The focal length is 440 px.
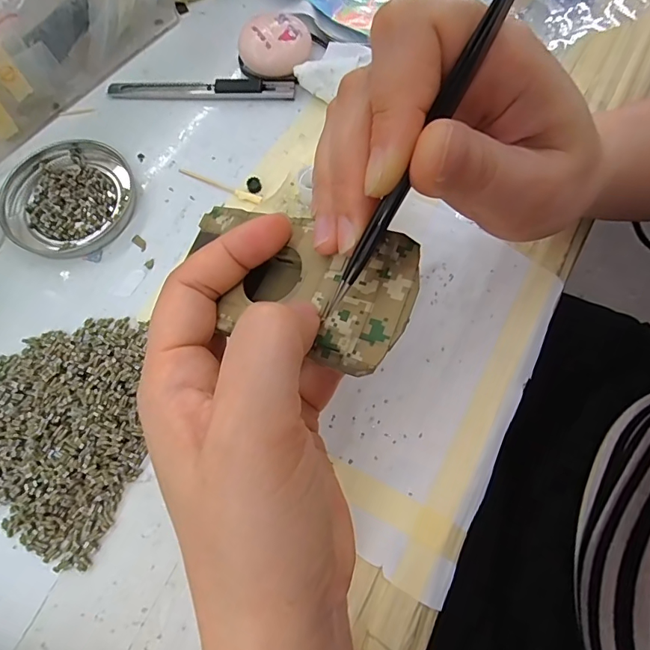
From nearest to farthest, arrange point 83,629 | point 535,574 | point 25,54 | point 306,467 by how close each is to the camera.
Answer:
point 306,467, point 83,629, point 25,54, point 535,574

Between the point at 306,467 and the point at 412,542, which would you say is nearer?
the point at 306,467

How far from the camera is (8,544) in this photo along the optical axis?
0.209 metres

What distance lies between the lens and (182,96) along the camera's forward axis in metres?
0.297

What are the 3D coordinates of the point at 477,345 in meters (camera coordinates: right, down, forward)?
(0.082, 0.011, 0.241)

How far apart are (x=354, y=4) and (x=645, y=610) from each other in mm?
417

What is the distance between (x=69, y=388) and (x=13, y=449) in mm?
38

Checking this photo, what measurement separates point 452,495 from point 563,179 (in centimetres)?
14.9

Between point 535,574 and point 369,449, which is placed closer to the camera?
point 369,449

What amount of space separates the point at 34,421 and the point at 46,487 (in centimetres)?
3.4

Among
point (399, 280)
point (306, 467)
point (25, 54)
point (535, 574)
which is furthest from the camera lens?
point (535, 574)

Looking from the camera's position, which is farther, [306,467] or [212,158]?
[212,158]

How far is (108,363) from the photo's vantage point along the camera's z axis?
230 millimetres

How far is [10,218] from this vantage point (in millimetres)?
262

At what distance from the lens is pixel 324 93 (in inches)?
11.39

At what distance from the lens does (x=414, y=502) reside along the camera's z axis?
212 millimetres

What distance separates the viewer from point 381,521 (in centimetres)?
20.8

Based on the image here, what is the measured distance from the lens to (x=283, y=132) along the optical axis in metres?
0.290

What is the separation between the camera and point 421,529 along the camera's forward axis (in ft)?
0.685

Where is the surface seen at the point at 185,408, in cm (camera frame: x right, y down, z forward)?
(-4.2, 2.5, 13.3)

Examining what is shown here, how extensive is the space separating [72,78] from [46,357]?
19.3cm

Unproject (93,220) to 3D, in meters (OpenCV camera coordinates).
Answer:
(-0.141, -0.064, 0.266)

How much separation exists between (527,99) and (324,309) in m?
0.088
